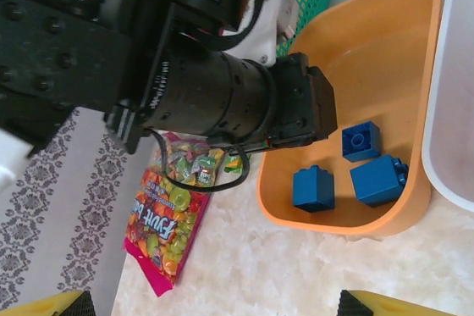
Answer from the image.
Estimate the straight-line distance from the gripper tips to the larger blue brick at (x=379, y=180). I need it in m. 0.248m.
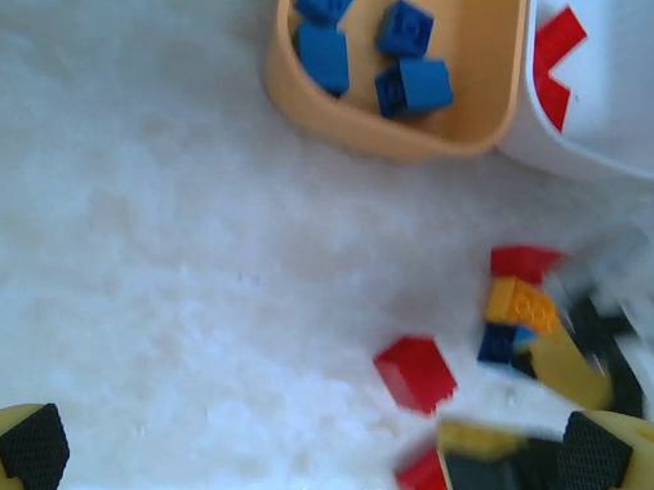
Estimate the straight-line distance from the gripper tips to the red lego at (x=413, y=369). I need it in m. 0.232m.
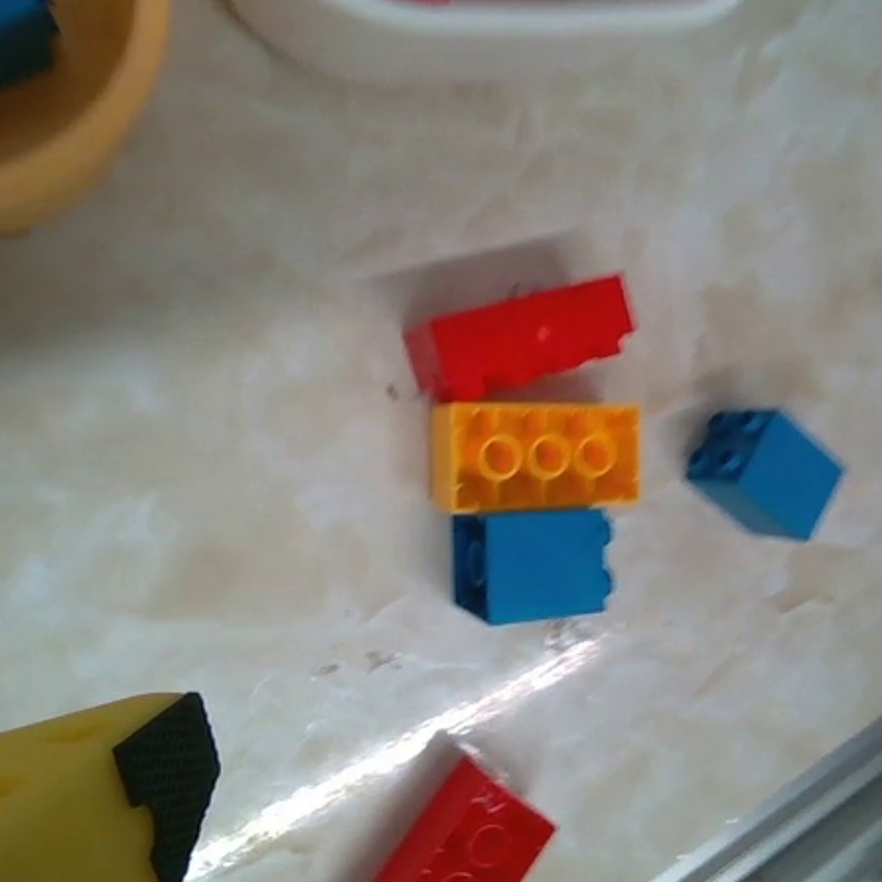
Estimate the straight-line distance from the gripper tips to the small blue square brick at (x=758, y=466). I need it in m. 0.182m.
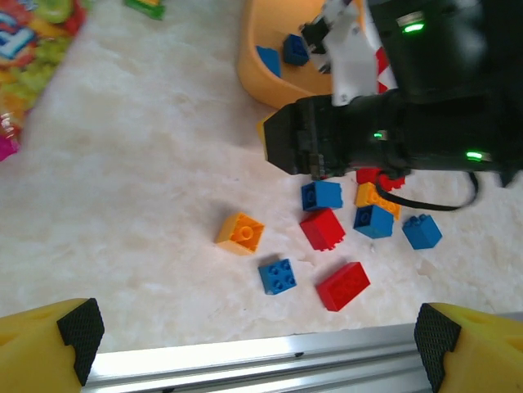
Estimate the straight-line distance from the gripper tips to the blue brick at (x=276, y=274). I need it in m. 0.256m.
